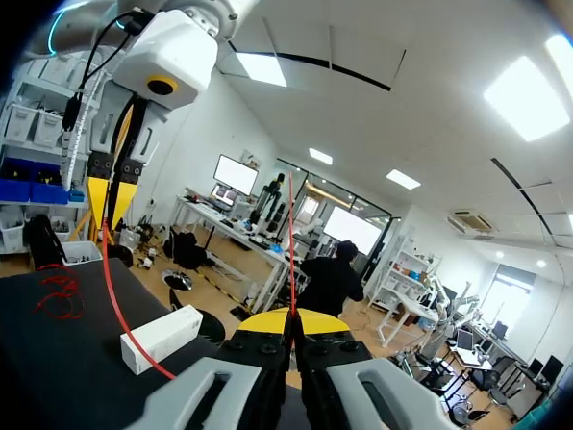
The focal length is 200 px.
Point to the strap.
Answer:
[122, 319]

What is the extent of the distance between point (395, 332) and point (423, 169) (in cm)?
244.3

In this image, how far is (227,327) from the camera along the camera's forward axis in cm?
164.1

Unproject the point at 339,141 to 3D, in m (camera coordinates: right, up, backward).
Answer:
(0.946, 1.318, -3.389)

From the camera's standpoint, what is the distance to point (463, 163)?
5.341 ft

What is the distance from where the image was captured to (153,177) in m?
2.39

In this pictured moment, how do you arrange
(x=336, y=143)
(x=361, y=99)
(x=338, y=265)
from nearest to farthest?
(x=338, y=265) < (x=361, y=99) < (x=336, y=143)

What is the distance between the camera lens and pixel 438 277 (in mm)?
3865

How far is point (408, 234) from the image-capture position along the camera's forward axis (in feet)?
13.55

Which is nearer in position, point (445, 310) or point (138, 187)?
point (445, 310)

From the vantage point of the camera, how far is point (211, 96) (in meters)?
2.61

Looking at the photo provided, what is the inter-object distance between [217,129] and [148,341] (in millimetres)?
3510

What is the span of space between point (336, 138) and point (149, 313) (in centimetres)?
347.7

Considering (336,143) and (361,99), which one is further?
(336,143)

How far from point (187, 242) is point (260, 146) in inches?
145.79

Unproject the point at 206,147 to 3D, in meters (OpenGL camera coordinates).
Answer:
(-1.388, 1.166, -3.178)

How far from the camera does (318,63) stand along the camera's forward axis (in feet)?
5.14

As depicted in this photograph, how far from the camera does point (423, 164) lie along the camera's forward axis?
2.35 m
